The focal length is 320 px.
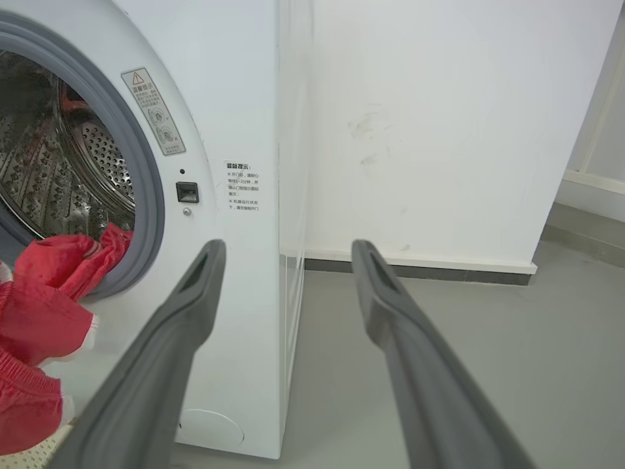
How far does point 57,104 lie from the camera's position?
0.612 metres

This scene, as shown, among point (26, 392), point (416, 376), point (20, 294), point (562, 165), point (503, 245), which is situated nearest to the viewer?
point (416, 376)

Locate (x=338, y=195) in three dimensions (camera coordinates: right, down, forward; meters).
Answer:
(0.074, -0.115, 0.946)

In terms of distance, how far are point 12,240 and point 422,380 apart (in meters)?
0.596

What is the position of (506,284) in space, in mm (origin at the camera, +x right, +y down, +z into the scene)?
(594, 154, 1042)

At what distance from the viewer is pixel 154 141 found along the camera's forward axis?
30.9 centimetres

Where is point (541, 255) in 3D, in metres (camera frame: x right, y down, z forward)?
(0.808, 0.074, 1.205)

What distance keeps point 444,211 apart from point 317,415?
24.98 inches

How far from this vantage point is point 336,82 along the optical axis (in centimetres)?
81.1

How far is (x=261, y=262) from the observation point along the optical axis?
1.122ft

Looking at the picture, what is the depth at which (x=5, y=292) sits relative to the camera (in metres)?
0.264

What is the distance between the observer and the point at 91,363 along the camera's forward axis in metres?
0.450

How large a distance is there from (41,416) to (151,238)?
19.7cm

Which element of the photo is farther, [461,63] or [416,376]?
[461,63]

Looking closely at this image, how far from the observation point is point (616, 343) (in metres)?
0.847

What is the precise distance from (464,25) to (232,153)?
2.409 feet

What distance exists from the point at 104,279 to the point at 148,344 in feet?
1.315

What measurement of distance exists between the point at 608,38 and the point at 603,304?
70.7 centimetres

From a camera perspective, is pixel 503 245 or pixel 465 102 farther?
pixel 503 245

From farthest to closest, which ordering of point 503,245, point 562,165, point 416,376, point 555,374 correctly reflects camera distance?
point 503,245 → point 562,165 → point 555,374 → point 416,376

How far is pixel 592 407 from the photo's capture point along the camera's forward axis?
0.682 metres

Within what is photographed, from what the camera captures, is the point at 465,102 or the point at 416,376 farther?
the point at 465,102

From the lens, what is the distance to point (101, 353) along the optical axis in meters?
0.448
